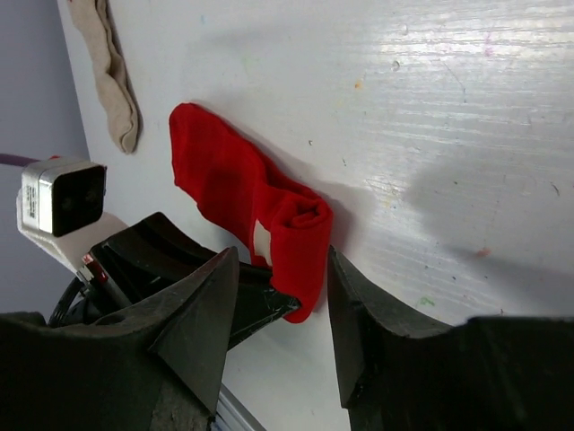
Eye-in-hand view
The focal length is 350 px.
Which direction, left or right, is a sideways-moving arm going if it passes over the red sock @ (238, 188) before the beige sock @ (91, 18)?
1: left
2: right
1
If the photo is cropped starting at the lower edge, would the red sock @ (238, 188) be removed before the beige sock @ (91, 18)?
1: yes
2: no
1
On which side of the beige sock @ (91, 18), left or right as the camera sees it, should a brace go so it doesn't tip when the gripper pulls it sideways?
1: left
2: right
2
In a Cartesian frame with y pointing up over the image, would subtracting the y of the beige sock @ (91, 18) from the y of the red sock @ (238, 188) give a negative or positive number?
1: positive
2: negative
2
